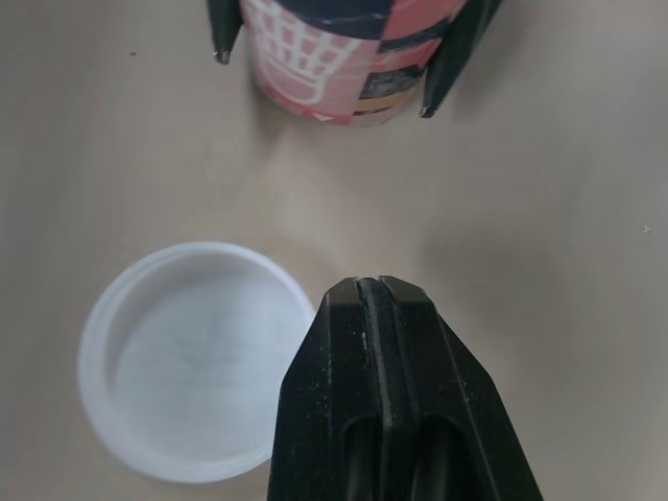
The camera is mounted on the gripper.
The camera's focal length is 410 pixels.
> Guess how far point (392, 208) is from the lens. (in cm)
13.4cm
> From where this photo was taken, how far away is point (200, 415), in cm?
11.4cm
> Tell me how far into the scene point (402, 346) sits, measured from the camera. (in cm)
6.6cm
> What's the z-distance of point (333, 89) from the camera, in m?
0.111m
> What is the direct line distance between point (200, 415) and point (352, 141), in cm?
9.6cm
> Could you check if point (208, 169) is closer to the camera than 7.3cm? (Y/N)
N
